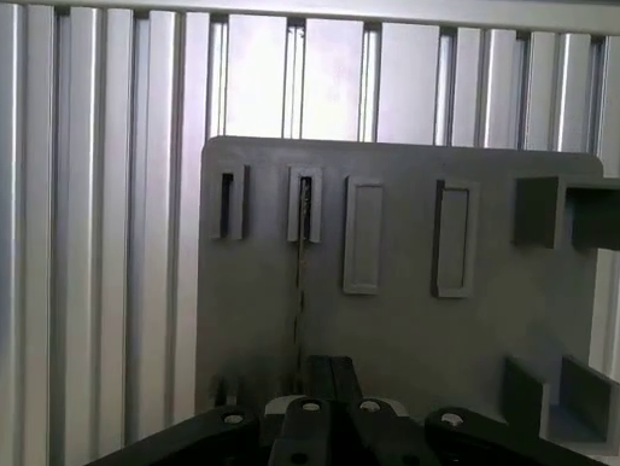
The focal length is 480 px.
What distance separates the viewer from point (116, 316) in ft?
0.81

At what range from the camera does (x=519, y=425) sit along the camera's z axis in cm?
23.4

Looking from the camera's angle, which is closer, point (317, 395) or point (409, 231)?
point (317, 395)

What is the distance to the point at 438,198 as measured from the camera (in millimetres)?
242

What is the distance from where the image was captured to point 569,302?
0.25 m

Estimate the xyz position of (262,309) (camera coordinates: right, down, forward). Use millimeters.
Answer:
(-25, 39, 243)

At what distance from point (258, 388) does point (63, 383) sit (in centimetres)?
10.4

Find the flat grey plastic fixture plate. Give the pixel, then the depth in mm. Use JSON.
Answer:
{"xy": [415, 330], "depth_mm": 249}

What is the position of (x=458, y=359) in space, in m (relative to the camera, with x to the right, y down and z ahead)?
(0.078, 0.066, 0.251)

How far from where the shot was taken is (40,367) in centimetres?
24.5

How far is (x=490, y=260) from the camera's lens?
248 mm

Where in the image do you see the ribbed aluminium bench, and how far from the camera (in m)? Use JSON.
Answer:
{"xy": [91, 172], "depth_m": 0.240}

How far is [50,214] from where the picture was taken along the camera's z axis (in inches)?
9.44

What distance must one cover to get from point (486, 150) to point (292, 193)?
0.10 m

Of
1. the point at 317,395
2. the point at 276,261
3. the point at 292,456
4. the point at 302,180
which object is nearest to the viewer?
the point at 292,456

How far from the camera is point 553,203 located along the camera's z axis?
0.697 ft

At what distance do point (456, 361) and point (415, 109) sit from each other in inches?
5.25

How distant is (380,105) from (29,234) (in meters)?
0.19

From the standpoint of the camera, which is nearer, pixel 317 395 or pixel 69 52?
pixel 317 395
